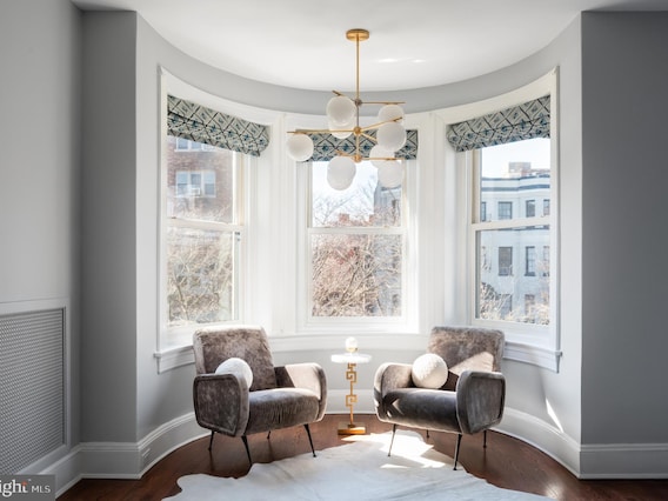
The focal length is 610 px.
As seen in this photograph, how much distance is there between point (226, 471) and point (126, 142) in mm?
2017

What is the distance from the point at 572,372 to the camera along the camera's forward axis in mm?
3651

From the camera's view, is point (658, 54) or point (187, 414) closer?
point (658, 54)

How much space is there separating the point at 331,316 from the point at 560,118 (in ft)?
7.96

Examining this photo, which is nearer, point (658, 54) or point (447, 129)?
point (658, 54)

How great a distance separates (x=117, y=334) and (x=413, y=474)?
1.89 metres

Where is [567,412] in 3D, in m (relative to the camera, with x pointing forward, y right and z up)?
(3.71, 1.44, -1.00)

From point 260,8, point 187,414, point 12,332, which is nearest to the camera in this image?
point 12,332

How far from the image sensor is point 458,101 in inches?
191

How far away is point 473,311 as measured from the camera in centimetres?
492

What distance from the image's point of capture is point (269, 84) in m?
4.93

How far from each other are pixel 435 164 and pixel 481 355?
1627mm

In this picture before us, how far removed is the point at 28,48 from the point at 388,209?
299 centimetres

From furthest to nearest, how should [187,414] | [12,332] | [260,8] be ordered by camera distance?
[187,414] > [260,8] > [12,332]

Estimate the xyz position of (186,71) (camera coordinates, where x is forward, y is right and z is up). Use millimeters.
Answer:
(4264, -1025, 1247)

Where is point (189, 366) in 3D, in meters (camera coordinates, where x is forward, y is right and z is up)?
(4.30, -1.01, -0.81)

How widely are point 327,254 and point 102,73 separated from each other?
2.31 m

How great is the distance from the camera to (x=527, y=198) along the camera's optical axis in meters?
4.49

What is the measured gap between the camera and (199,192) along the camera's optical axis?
4.59m

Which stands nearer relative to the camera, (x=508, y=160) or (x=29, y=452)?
(x=29, y=452)

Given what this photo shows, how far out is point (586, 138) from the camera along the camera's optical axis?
3.55m

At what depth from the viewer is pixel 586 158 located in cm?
355

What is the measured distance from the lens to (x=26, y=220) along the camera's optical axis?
9.90 ft
